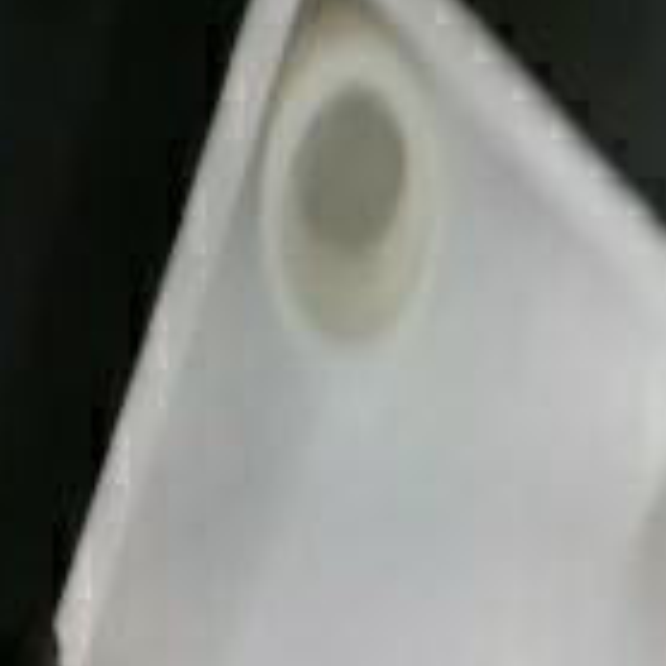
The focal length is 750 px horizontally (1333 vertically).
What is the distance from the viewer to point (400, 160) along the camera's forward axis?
0.158 metres

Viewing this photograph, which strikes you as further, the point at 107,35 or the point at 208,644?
the point at 208,644

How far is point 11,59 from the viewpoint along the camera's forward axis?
0.500 feet

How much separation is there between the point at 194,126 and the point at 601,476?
102mm

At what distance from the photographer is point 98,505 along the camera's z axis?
6.76 inches

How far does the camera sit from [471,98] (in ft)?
0.515

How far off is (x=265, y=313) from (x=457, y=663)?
6.7 centimetres

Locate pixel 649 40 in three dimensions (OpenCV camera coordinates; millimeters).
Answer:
(66, -34, 157)

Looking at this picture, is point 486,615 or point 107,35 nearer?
point 107,35

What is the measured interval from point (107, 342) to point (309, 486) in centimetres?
4.8

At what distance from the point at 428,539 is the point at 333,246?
0.150ft

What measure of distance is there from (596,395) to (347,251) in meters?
0.060

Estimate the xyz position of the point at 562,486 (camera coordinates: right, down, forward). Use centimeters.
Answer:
(5.3, 2.0, 17.5)

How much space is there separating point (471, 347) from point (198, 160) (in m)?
0.064

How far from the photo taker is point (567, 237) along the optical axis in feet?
0.537

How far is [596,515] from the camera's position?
6.96 inches

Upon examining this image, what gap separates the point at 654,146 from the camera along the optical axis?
0.530 feet

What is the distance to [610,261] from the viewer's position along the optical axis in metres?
0.165

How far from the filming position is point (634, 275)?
0.546 ft

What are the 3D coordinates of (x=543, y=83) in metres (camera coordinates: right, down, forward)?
(0.044, -0.029, 0.158)
